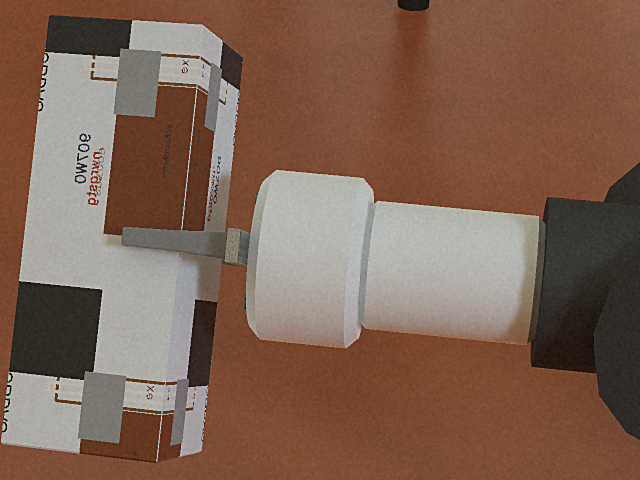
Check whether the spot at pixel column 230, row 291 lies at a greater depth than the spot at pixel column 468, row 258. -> yes
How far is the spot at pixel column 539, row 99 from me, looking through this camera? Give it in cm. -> 116.2 cm
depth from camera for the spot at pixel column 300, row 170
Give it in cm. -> 104.6 cm
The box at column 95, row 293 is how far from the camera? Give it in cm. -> 62.4 cm
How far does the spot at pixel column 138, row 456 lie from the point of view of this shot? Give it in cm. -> 61.5 cm
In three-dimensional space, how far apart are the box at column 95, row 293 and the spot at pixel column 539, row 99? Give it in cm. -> 61.2 cm
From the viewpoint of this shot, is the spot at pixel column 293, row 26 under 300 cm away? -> yes
